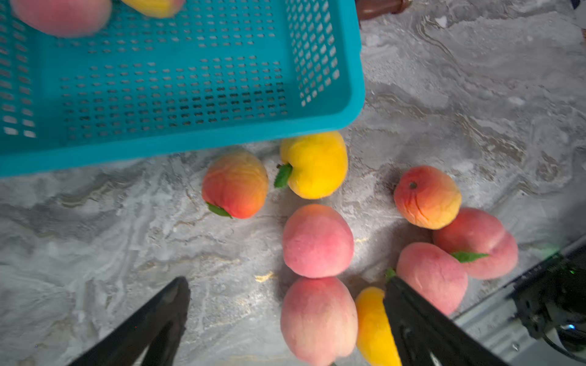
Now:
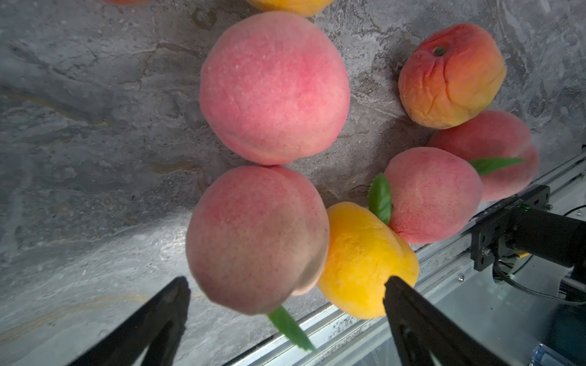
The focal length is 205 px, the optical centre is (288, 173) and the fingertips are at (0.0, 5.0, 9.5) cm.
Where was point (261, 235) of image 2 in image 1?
[317, 322]
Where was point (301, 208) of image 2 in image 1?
[336, 304]
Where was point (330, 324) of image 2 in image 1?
out of view
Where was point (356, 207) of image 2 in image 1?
[376, 293]
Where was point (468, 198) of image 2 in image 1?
[452, 285]
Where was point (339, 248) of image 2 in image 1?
[367, 324]
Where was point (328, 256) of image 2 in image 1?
[359, 331]
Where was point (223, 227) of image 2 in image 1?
[300, 318]
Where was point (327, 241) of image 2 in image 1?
[355, 322]
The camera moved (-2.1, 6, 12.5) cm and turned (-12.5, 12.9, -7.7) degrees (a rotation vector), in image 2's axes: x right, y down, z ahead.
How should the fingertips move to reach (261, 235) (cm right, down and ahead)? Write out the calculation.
Same point in image 1: (317, 322)
Lens distortion: small, but non-square pixels can throw off triangulation
Depth by eye ≈ 9.1 cm
Right of the camera = (x - centre x) · depth / focal length = (261 - 288) · 9.1 / 205 = -1.2 cm
Down from the camera = (y - centre y) · depth / focal length = (235 - 173) · 9.1 / 205 = 2.8 cm
From the fingertips = (right, down, depth) - fingertips = (-1.2, 2.8, 9.1) - (0.0, 5.0, 9.5) = (-1.2, -2.2, -0.4) cm
If I closed now, would that point be between the fingertips? no
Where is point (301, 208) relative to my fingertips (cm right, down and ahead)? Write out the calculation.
Same point in image 1: (336, 304)
Lens distortion: small, but non-square pixels can throw off triangulation
Depth by eye ≈ 10.5 cm
Right of the camera = (x - centre x) · depth / focal length = (301 - 288) · 10.5 / 205 = 0.7 cm
Down from the camera = (y - centre y) · depth / focal length = (208 - 173) · 10.5 / 205 = 1.8 cm
From the fingertips = (right, down, depth) - fingertips = (0.7, 1.8, 10.5) - (0.0, 5.0, 9.5) = (0.7, -3.2, 1.0) cm
If I closed now, would that point be between the fingertips? no
